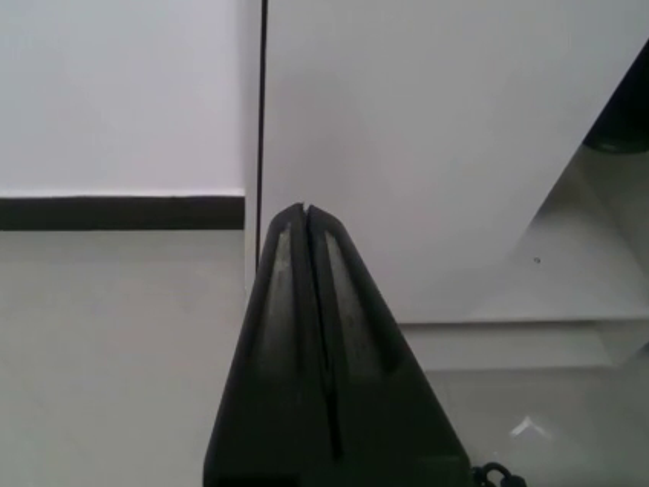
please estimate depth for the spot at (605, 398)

669 millimeters.

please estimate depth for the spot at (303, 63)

285 millimeters.

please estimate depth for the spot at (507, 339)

673 millimeters.

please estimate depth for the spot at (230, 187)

669 millimeters.

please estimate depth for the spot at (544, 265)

603 millimeters.

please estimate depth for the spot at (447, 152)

357 millimeters.

